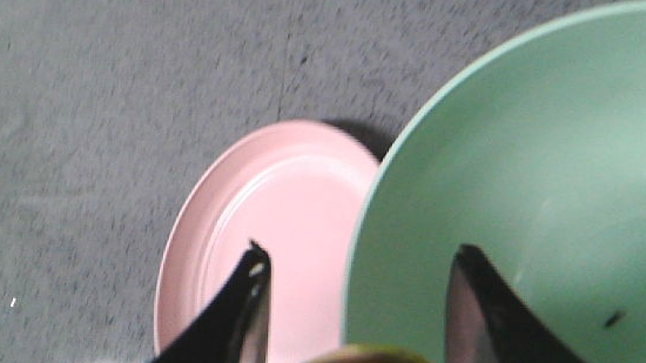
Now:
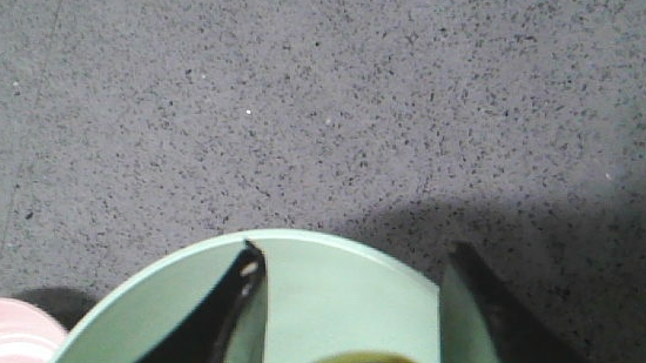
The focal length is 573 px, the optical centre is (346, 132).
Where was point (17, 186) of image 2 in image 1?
[289, 35]
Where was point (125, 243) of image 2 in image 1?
[399, 78]
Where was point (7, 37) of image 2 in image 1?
out of view
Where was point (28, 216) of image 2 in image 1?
[303, 60]
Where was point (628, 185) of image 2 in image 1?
out of view
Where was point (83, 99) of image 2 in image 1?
out of view
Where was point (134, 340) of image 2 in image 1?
[462, 132]
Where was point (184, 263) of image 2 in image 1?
[528, 51]
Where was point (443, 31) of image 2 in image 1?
out of view
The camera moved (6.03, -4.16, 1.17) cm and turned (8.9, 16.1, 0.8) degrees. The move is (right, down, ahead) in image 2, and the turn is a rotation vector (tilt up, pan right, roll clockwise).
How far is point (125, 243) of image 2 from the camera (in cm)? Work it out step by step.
In image 1: (399, 78)
Lens distortion: small
With the camera's turn undone = (399, 78) rotated by (-8.9, -16.1, -0.8) degrees = (236, 168)
Shift in x = 236 - 125 = 111 px
Pixels from centre = 236 - 346 = -110 px
Depth = (focal length * move right - pixels from centre * move ahead) / shift = (573 * 6.03 - (-110) * 1.17) / 111 = (3455.19 - (-128.7)) / 111 = 3583.89 / 111 = 32.3 cm
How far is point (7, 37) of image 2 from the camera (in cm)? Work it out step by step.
In image 1: out of view, so can't triangulate
Depth by eye: about 46.2 cm
